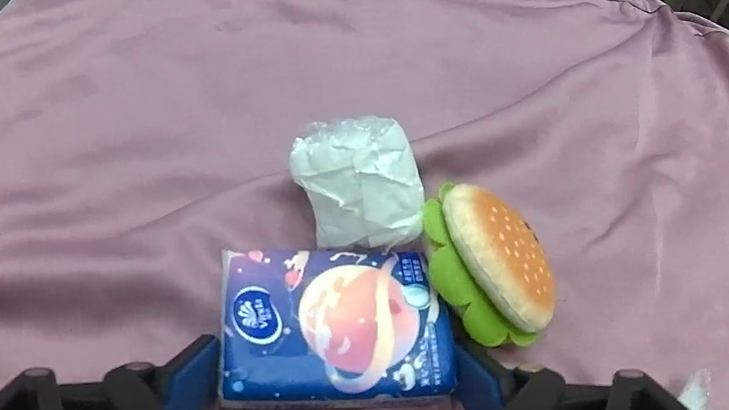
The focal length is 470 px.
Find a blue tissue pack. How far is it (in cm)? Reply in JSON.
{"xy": [318, 329], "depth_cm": 13.0}
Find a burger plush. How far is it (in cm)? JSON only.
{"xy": [487, 264], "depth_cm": 13.6}
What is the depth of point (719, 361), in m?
0.15
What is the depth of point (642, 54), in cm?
26.2
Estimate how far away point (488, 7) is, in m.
0.27
